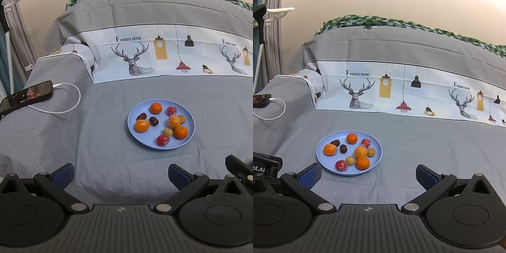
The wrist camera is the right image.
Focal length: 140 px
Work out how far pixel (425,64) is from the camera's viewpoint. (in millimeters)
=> 726 mm.
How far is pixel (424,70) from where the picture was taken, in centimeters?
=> 73.5 cm.
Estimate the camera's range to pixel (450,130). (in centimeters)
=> 60.6 cm.
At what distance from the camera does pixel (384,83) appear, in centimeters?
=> 76.1 cm.
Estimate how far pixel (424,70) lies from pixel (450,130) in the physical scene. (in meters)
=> 0.358 m.
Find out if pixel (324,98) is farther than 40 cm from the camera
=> Yes.
